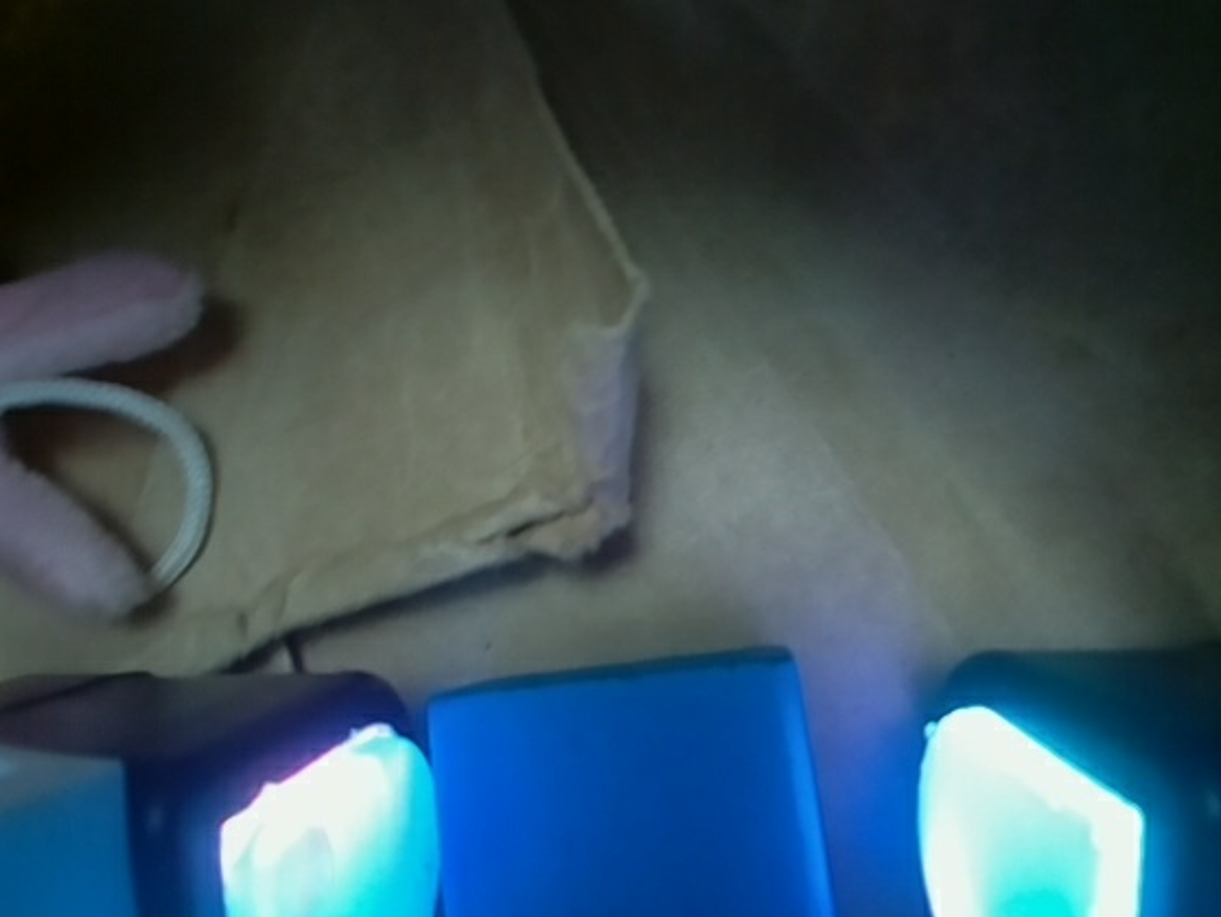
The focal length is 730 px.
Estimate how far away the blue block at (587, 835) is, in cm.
5.8
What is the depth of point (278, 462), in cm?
7.5
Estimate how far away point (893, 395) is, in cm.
7.2
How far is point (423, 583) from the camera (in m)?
0.069
